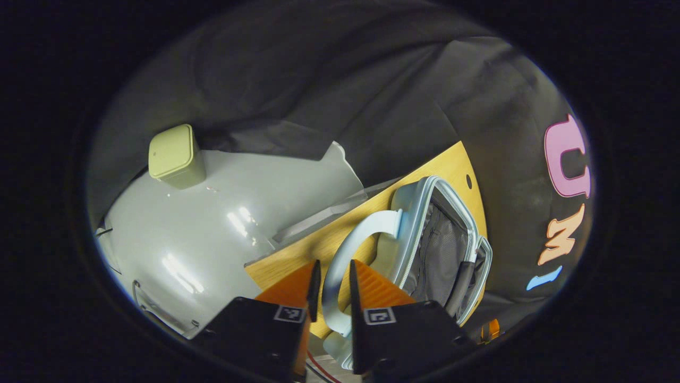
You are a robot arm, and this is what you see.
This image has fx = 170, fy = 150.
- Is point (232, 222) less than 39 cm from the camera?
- No.
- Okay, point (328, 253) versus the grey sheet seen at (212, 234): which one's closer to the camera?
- Point (328, 253).
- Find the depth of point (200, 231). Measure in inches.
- Approx. 30.1 in.
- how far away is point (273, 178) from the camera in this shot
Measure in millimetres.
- Approx. 1081 mm.
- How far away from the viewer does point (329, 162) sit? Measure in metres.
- Approx. 1.331 m.
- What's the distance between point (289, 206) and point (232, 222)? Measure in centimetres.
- Approx. 40.5 cm.
